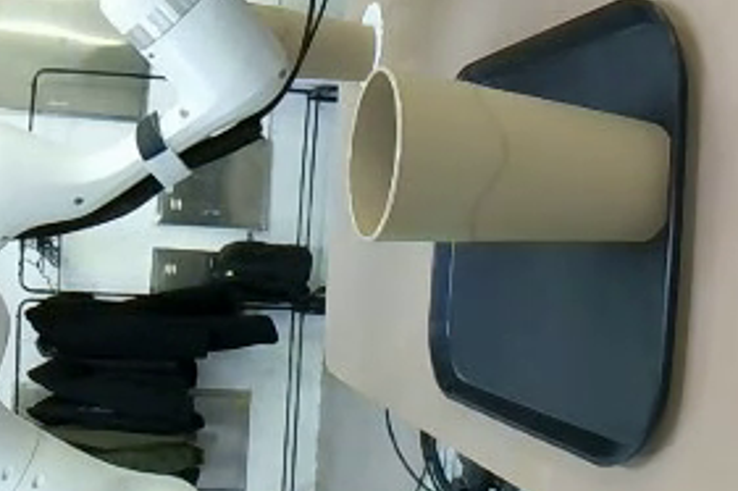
> The cup at [458, 161] vs the black tray, which is nearer the lens?
The cup
> The cup at [458, 161], length end to end?
16.8cm
> Determine the physical width of the cup at [458, 161].
7.2cm
